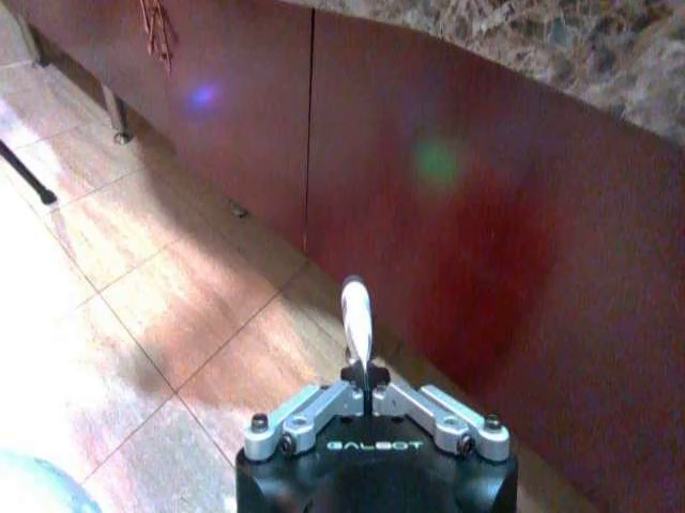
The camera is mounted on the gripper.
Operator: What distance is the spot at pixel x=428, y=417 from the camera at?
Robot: roughly 13.1 cm
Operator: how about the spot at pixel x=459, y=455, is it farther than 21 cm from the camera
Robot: nope
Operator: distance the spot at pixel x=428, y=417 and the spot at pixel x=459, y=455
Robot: roughly 1.5 cm
